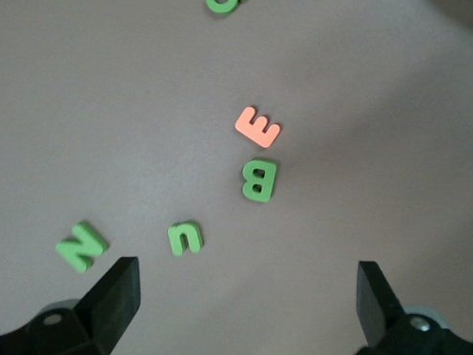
From the image, the width of the green letter seen at 259,172 is estimated at 2.4 centimeters.
Relative to the camera, the orange letter seen at 257,130 sits at a depth of 28.4 centimeters.
